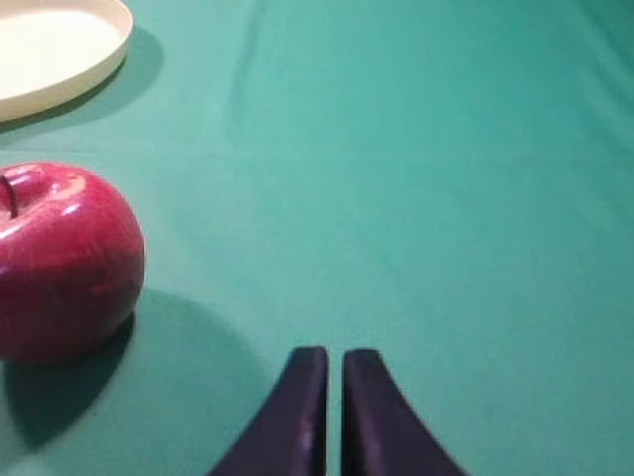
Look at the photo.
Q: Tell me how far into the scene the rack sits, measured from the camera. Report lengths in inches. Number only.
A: not found
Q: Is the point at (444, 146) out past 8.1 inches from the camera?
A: yes
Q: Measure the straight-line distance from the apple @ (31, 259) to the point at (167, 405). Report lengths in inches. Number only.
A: 3.0
